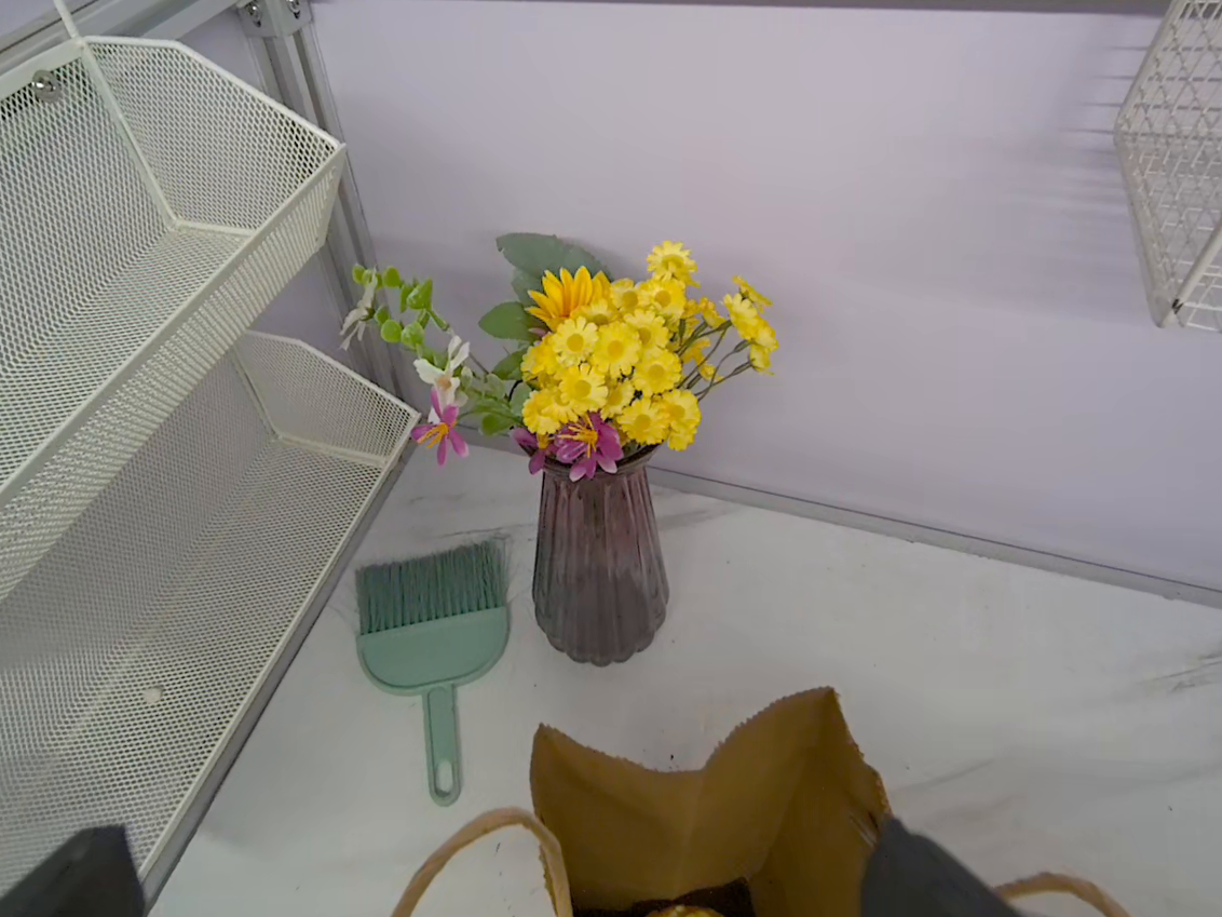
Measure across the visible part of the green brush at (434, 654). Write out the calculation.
Real span ≈ 18.7 cm
Edges: (427, 556), (445, 804)
Span in pixels = √((445 − 427)² + (804 − 556)²) = 249 px
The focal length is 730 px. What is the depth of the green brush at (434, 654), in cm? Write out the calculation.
Depth = focal length × real span / span in pixels = 730 × 18.7 / 249 = 54.8 cm
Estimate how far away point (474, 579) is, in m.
0.604
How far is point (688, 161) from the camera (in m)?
0.480
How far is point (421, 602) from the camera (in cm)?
59.7
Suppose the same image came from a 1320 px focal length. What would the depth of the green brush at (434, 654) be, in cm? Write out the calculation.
Depth = focal length × real span / span in pixels = 1320 × 18.7 / 249 = 99.1 cm
